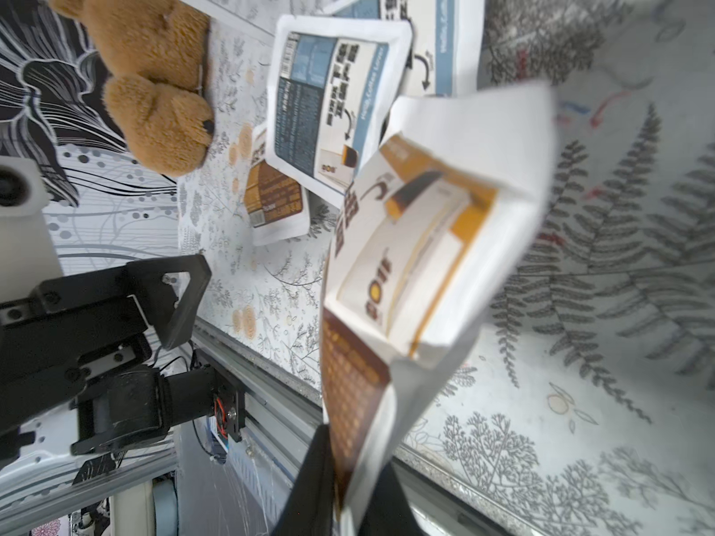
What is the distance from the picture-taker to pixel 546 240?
0.13 metres

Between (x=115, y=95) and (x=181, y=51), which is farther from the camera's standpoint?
(x=181, y=51)

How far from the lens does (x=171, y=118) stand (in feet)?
1.30

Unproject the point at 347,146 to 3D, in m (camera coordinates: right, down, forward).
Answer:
(-0.007, -0.069, 0.182)

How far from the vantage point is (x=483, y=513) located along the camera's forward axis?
6.28 inches

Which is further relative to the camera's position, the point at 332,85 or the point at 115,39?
the point at 115,39

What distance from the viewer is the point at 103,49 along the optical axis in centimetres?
38.9

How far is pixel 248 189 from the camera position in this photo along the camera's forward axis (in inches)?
10.94

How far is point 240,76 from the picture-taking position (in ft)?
1.19

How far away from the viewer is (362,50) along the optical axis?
166 mm

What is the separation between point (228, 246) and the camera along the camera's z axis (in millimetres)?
407

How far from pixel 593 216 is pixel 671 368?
0.06 meters

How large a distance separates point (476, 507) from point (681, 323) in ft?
0.41

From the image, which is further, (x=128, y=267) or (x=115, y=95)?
(x=115, y=95)

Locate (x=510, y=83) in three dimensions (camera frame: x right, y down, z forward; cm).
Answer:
(7.0, -7.9, 14.0)

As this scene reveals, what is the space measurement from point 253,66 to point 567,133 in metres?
0.34
